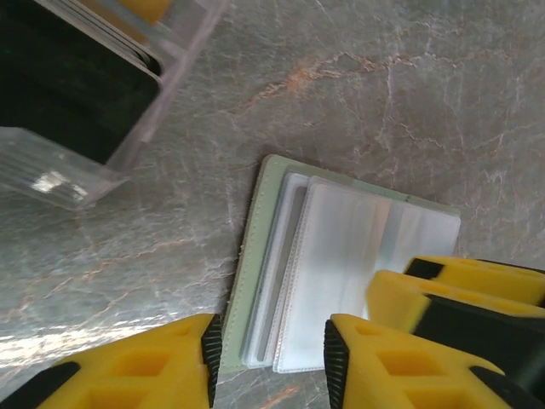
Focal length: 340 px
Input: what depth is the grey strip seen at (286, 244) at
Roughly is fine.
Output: 16 cm
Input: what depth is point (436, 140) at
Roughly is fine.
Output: 22 cm
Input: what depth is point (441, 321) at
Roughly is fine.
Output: 11 cm
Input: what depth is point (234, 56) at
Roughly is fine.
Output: 14 cm
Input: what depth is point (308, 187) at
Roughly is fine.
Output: 17 cm
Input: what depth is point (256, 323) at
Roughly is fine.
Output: 16 cm
